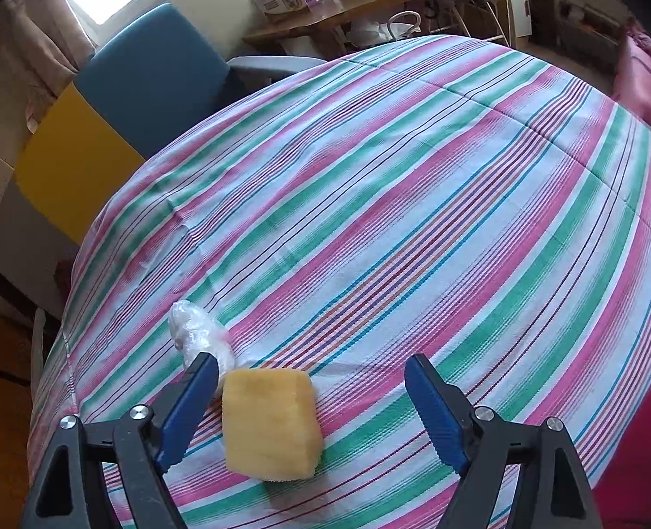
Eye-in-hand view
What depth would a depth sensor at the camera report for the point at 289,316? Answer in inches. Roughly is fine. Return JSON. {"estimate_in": 8}
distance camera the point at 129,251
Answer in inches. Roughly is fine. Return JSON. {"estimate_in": 12}
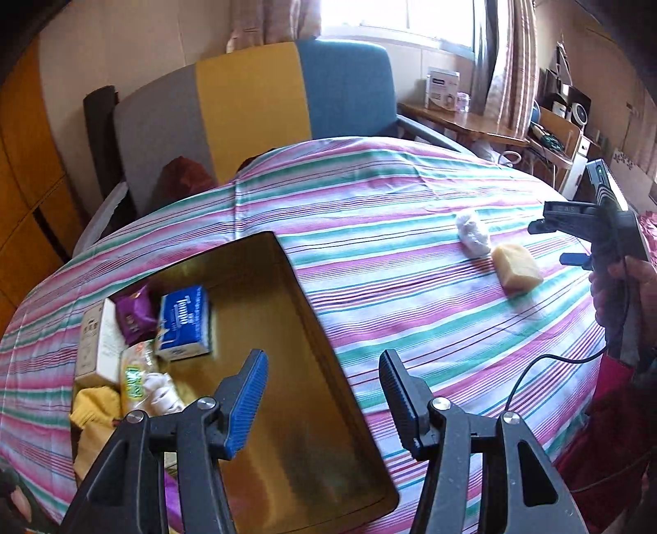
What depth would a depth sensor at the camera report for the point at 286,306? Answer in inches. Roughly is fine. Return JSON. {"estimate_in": 11}
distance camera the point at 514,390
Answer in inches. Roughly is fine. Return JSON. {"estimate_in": 7}
